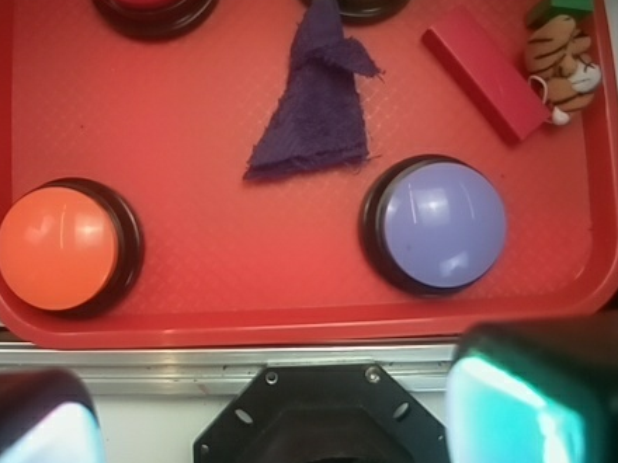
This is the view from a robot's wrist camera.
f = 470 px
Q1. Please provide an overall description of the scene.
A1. A red tray holds several round, domed buttons with dark bases, including an orange one and a bluish-purple one. A dark purple cloth, a red block, a partly visible green block and a small tiger-striped figure also lie in the tray. A metal rail runs along the near side of the tray, and dark parts of the gripper are visible at the bottom of the view.

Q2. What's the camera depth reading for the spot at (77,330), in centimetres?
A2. Looks like 27.4cm.

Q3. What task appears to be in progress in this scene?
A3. The robot or hand-held gripper appears to be positioned to interact with the objects in the tray, although the exact task is not evident.

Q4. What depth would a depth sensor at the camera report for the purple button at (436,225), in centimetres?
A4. 26.5cm from the camera.

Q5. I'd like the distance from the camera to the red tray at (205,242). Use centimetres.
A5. About 28.9cm from the camera.

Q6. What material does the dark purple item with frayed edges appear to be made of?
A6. It appears to be made of woven or fuzzy cloth.

